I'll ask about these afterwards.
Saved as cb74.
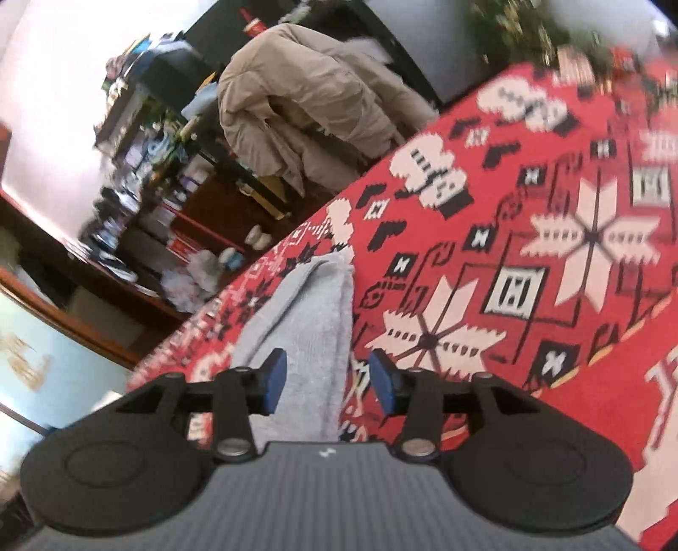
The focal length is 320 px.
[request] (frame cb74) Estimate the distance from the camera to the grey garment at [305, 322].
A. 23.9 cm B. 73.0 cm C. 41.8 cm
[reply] A.
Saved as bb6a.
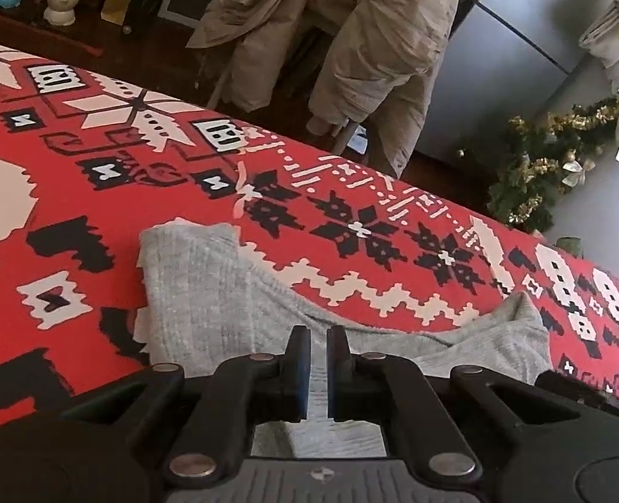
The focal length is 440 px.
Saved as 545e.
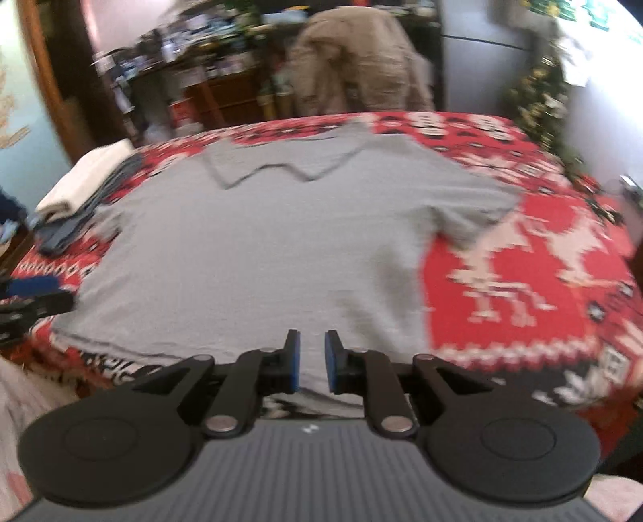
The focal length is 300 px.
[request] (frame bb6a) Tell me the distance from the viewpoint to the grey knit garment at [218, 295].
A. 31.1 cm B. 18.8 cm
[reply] B.
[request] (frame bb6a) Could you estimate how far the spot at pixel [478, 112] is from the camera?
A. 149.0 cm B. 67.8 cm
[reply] A.
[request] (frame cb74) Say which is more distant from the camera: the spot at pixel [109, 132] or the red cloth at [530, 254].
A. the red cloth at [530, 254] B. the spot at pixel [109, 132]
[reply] B.
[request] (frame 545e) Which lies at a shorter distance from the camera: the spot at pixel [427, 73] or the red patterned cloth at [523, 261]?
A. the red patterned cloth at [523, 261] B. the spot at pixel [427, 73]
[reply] A.
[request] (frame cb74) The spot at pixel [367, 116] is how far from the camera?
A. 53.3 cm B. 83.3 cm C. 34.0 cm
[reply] B.
